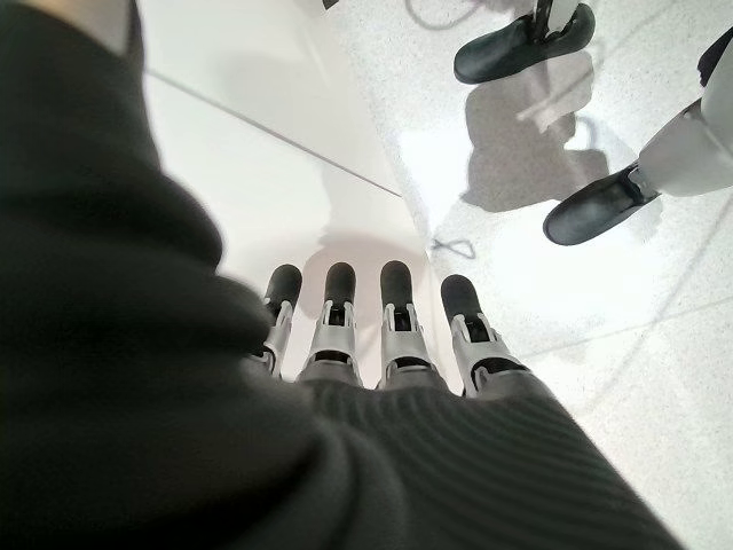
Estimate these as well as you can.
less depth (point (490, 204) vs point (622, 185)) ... Point (622, 185)
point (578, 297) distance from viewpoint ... 18.5 inches
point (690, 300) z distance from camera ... 16.7 inches
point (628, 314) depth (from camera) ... 17.8 inches
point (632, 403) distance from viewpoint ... 18.0 inches
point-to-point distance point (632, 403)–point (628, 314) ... 4.8 inches
